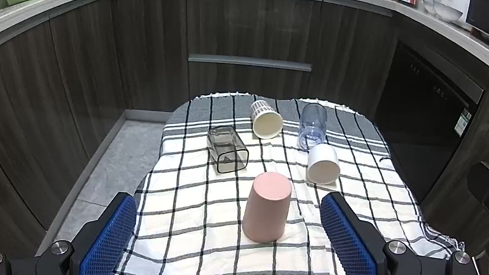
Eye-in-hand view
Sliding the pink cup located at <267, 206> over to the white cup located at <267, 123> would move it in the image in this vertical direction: up.
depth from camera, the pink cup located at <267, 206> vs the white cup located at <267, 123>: closer
